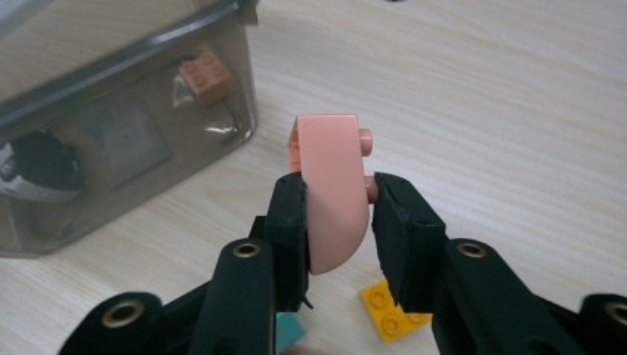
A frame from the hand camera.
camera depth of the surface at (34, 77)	29 cm
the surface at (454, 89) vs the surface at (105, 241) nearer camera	the surface at (105, 241)
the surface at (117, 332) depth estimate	5 cm
